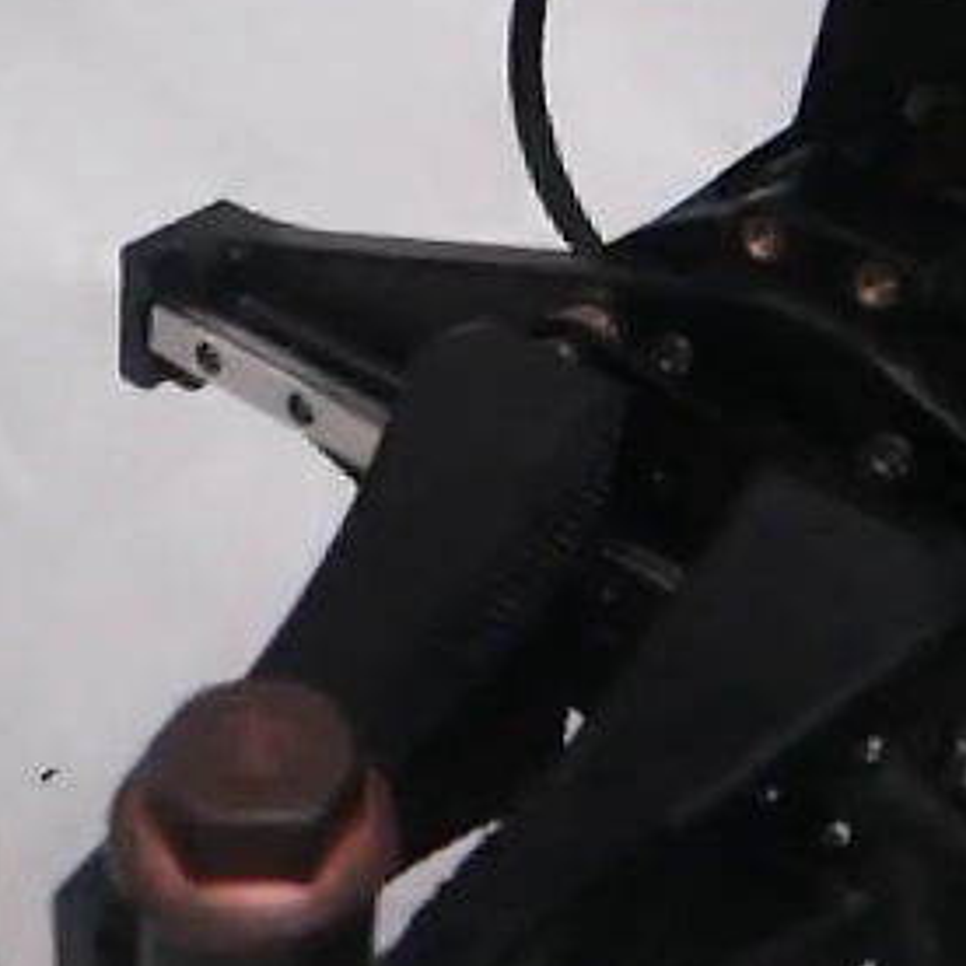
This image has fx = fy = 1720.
Is the bolt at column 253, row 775 too wide to fit between the fingers when they open to 3 centimeters?
A) Yes
B) No
B
To be horizontally centred in the wrist-camera photo, does the bolt need to move right or left?
A) left
B) right
B
